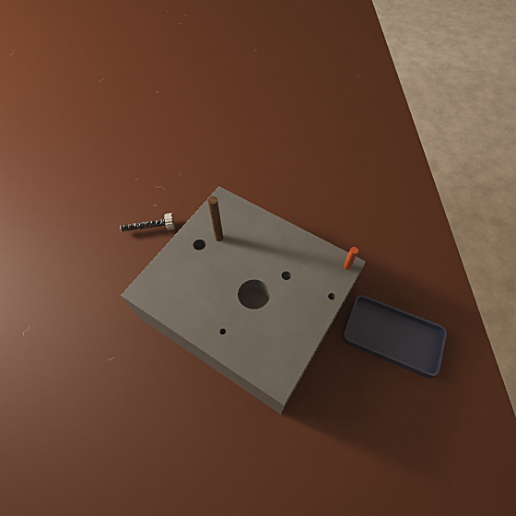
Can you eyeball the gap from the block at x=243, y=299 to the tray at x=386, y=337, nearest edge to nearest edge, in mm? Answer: 8 mm.
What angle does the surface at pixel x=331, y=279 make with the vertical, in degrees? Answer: 90 degrees.
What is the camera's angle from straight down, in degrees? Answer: 30 degrees.
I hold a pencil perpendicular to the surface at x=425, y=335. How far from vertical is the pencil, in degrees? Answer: 0 degrees.
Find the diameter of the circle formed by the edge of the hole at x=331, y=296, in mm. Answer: 6 mm.
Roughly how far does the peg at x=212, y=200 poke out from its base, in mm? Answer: 57 mm.
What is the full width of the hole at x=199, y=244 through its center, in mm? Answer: 12 mm.
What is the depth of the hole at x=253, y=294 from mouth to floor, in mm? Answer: 20 mm.
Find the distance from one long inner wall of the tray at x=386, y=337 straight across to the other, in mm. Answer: 47 mm.
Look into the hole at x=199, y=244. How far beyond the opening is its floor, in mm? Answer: 13 mm.
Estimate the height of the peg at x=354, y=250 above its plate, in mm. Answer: 29 mm.
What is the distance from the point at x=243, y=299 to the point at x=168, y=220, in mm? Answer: 134 mm.
